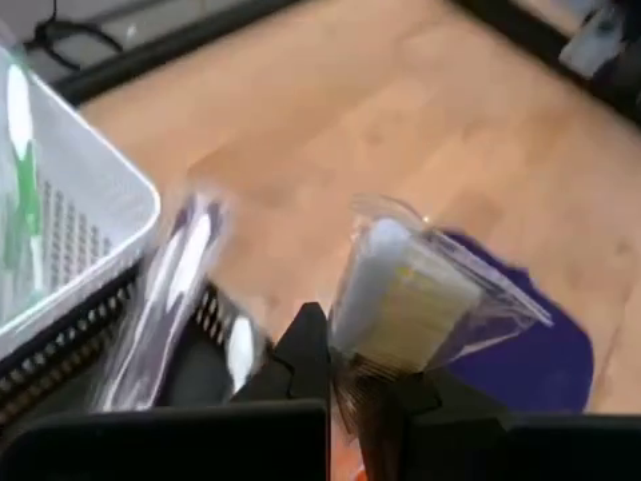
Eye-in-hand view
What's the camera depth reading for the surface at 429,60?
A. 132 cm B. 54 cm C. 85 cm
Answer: B
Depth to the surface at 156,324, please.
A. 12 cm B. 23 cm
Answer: B
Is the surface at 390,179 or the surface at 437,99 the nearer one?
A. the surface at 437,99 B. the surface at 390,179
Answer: B
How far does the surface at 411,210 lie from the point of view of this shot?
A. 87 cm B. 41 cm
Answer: B
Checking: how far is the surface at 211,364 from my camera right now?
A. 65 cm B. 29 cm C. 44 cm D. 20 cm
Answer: B
